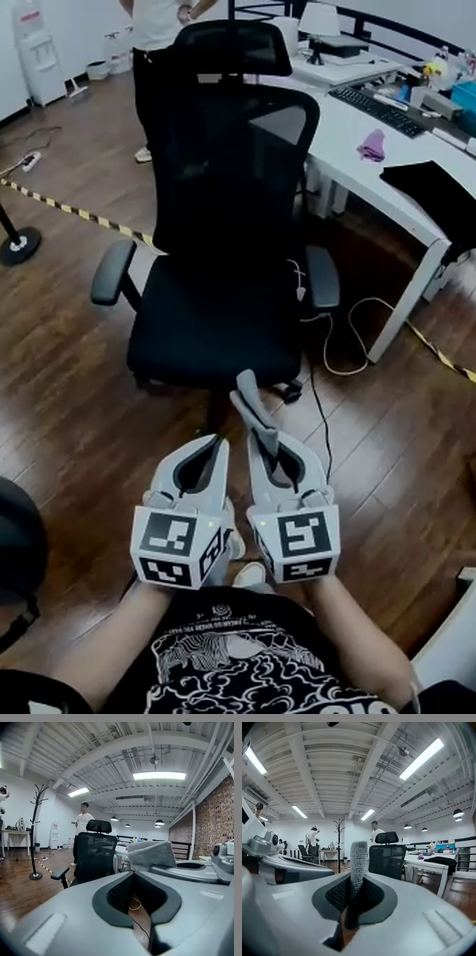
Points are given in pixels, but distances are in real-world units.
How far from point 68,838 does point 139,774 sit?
4.178m

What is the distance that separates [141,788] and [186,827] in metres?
2.734

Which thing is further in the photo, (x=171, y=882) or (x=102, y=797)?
(x=102, y=797)

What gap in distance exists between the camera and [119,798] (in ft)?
10.779

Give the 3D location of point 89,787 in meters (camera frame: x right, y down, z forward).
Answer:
(-1.379, -2.359, 3.009)

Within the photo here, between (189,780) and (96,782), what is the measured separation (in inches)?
136.69

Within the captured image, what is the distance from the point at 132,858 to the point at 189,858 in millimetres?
2993

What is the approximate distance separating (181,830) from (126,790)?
3.545m

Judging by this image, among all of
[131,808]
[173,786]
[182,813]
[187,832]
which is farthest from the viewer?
[131,808]

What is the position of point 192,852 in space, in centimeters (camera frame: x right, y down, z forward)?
(252.2, 51.1, 163.9)

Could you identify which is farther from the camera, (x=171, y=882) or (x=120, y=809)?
(x=120, y=809)

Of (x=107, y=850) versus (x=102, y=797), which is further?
(x=102, y=797)

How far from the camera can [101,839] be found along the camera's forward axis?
99.8cm

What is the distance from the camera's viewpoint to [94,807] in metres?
4.809

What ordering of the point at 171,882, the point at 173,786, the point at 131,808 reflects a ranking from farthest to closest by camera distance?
the point at 131,808 → the point at 173,786 → the point at 171,882

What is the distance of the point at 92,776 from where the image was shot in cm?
220.4

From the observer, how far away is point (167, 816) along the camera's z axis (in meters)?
4.134

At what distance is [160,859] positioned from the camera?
11.1 cm

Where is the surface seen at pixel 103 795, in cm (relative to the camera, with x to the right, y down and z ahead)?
(-72.5, -212.7, 334.1)

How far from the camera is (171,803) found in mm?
2915

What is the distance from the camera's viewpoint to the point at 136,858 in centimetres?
13.8

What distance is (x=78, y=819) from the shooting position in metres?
1.753

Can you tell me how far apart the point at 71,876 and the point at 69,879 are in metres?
0.120
